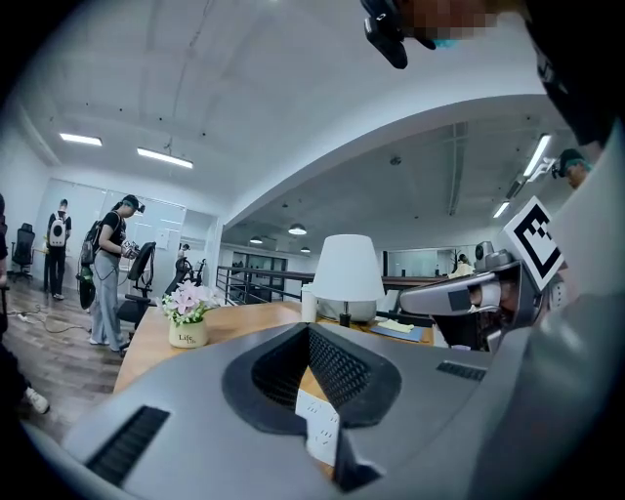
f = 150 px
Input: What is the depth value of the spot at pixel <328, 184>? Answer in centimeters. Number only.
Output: 327.4
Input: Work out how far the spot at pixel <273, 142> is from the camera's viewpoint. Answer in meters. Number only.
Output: 2.314
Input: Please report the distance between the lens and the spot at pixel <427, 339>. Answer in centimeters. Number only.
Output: 43.1
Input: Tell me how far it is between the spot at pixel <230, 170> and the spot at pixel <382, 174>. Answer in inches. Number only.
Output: 146.7
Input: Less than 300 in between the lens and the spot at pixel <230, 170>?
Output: yep
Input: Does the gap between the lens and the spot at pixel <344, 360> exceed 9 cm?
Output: nope
